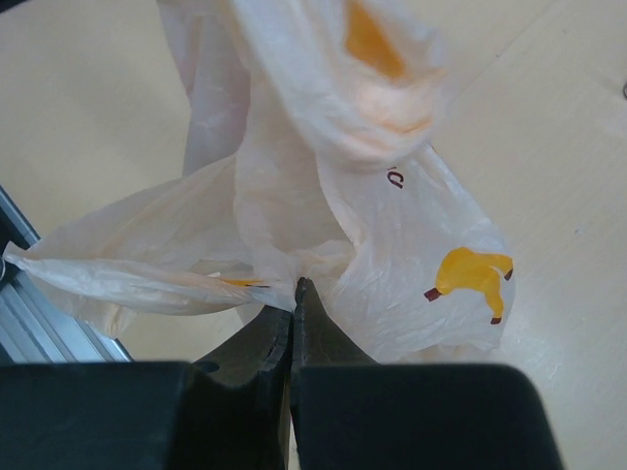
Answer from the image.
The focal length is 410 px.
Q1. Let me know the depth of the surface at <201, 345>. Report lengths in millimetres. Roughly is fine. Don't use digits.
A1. three hundred forty millimetres

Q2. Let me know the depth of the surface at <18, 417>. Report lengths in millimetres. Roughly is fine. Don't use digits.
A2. thirty-one millimetres

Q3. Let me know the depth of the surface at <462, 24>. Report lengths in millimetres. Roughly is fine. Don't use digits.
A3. three hundred thirty millimetres

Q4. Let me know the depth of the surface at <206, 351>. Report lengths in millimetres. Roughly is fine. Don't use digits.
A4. three hundred thirty-nine millimetres

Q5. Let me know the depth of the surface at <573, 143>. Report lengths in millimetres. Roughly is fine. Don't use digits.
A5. three hundred four millimetres

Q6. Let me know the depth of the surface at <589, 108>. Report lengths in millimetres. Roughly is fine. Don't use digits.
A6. three hundred five millimetres

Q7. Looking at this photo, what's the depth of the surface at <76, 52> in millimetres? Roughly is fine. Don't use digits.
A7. four hundred millimetres

